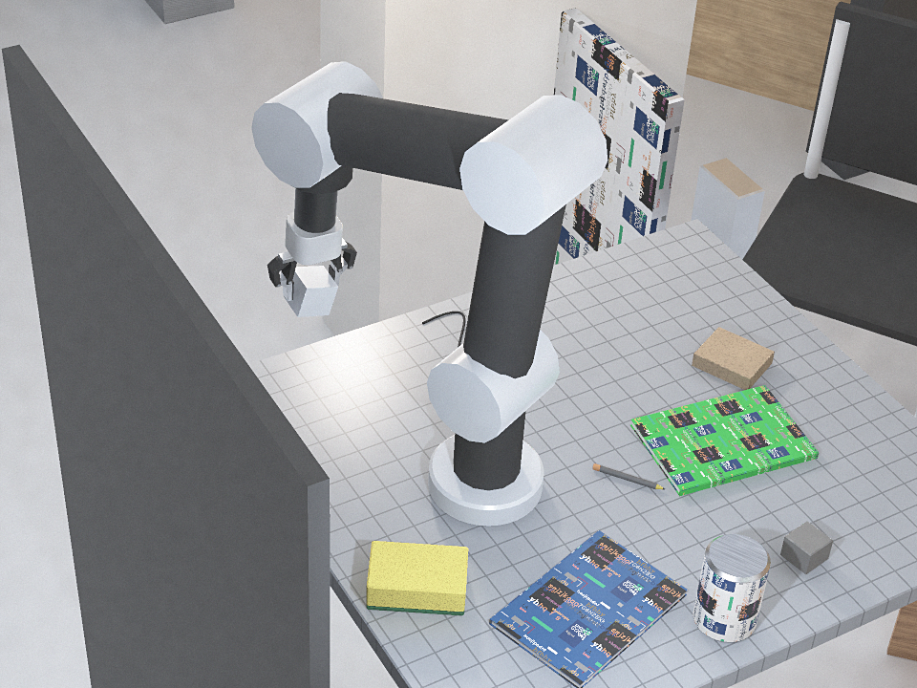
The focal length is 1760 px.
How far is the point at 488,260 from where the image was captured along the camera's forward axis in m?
1.924

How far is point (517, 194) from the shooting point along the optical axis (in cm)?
181.7

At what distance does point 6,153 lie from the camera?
14.266ft

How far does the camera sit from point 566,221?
141.54 inches

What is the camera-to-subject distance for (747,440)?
227.2 centimetres

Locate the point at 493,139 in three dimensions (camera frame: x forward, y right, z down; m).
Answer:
(1.805, 0.036, -0.209)

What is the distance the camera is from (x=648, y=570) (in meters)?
2.092

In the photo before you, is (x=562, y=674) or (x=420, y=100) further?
(x=420, y=100)

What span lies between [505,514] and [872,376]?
1.920 m

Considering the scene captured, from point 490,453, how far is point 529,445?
0.388 feet

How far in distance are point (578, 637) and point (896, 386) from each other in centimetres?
201.2

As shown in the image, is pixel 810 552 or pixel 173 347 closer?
pixel 173 347

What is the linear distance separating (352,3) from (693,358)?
121.0 centimetres

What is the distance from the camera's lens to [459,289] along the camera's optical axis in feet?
12.095

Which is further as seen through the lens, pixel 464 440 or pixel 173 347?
pixel 464 440

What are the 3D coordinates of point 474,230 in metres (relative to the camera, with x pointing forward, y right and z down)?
(3.604, 0.032, -0.232)

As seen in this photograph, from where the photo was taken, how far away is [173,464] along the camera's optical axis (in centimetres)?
178.0
